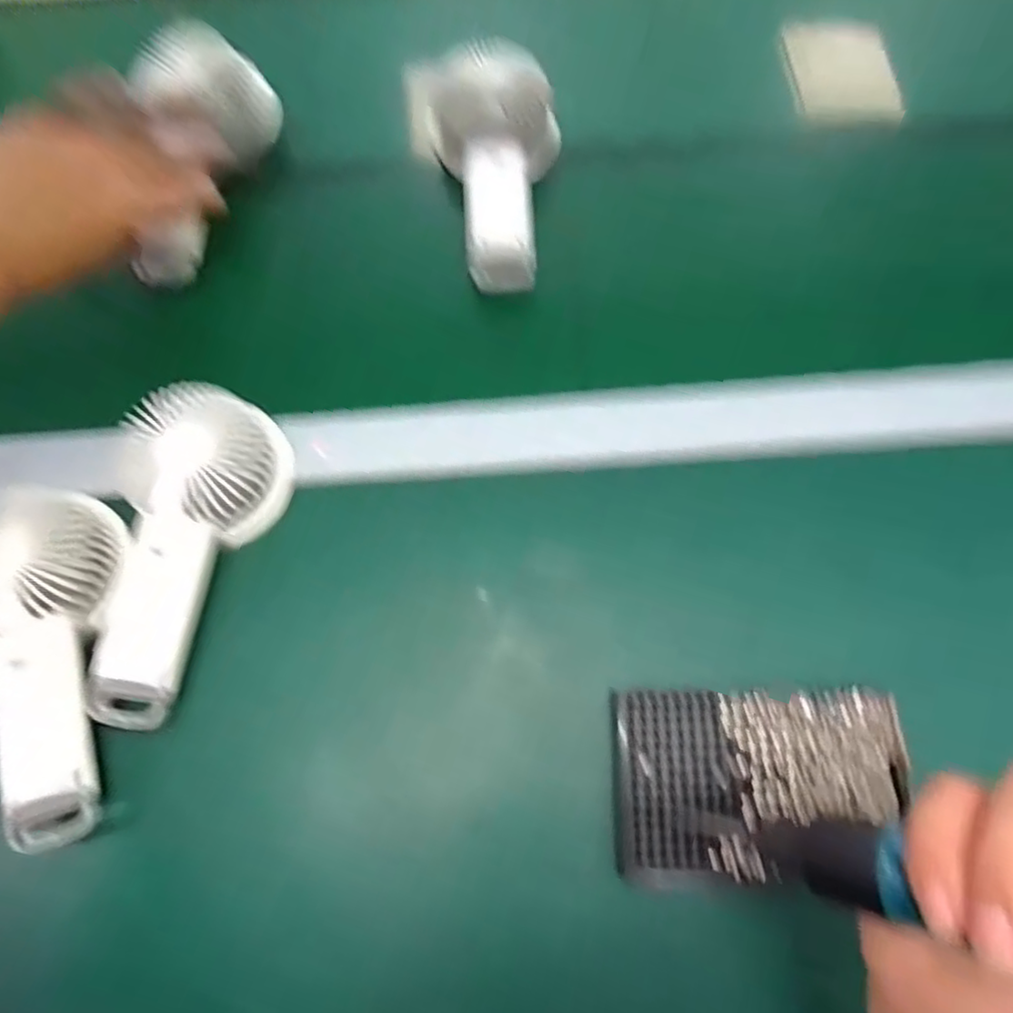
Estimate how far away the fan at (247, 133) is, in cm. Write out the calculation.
Opposite edges: (182, 18), (187, 285)
Actual size ≈ 17.9 cm
Size in pixels = √((187 − 182)² + (285 − 18)²) = 267 px
Focal length ≈ 650 px
Distance from the camera = focal length × actual size ÷ size in pixels = 650 × 17.9 ÷ 267 = 43.6 cm
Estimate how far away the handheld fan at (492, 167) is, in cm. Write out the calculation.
Opposite edges: (476, 42), (526, 292)
Actual size ≈ 17.5 cm
Size in pixels = √((526 − 476)² + (292 − 42)²) = 255 px
Distance from the camera = focal length × actual size ÷ size in pixels = 650 × 17.5 ÷ 255 = 44.6 cm
